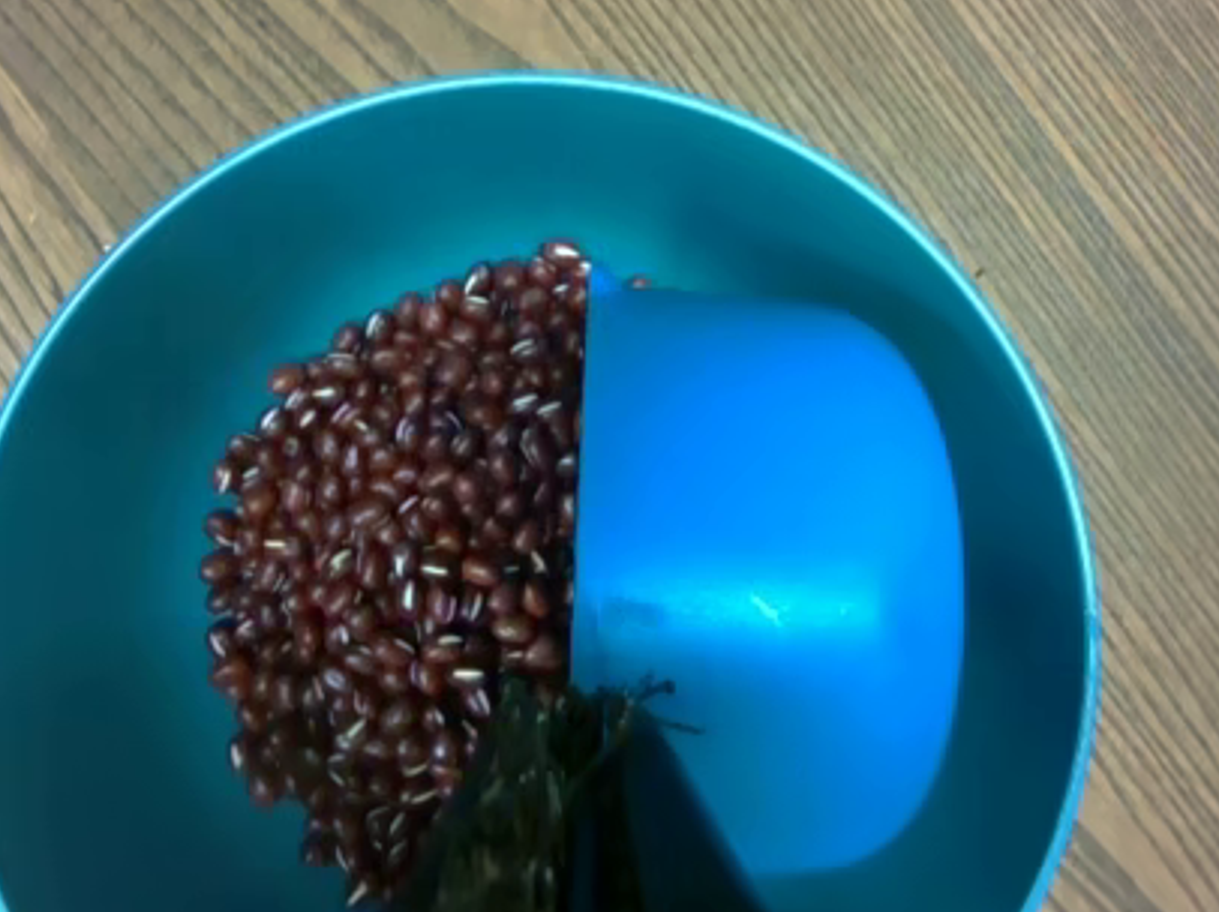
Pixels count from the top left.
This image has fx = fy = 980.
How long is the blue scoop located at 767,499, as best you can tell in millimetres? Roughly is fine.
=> 72 mm
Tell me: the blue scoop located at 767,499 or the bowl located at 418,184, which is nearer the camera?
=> the blue scoop
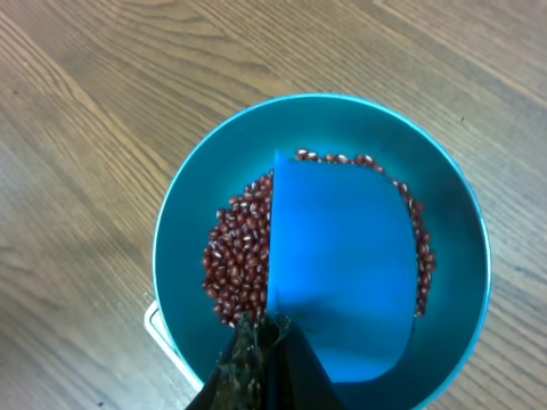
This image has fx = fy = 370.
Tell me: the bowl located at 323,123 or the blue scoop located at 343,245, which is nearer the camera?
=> the blue scoop
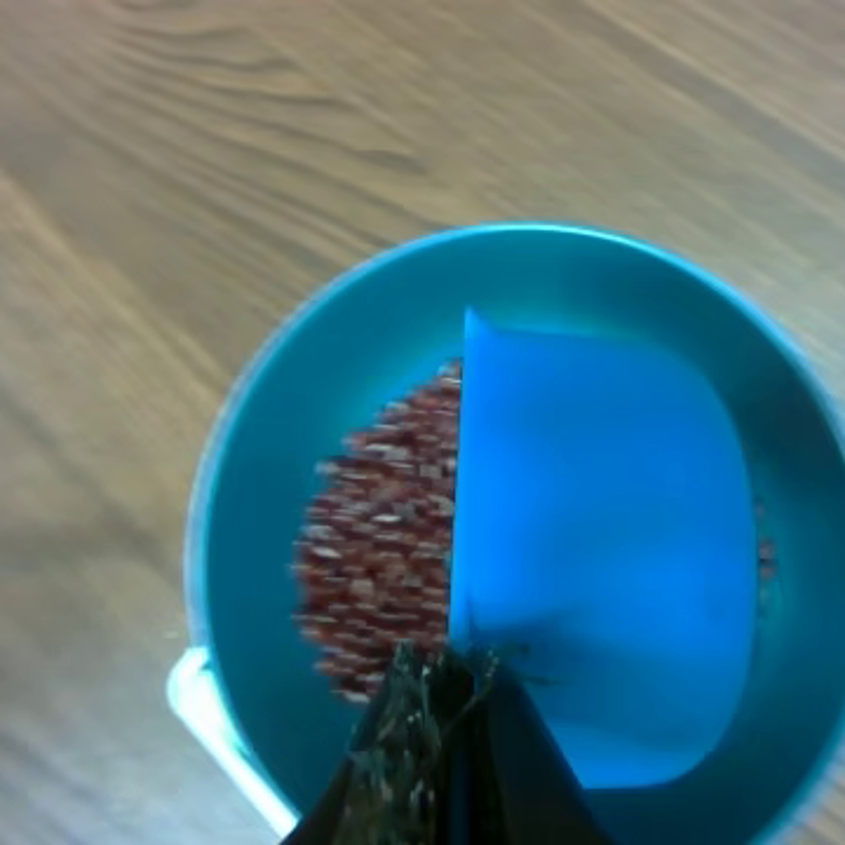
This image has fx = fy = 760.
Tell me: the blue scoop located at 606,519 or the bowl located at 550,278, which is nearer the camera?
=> the blue scoop
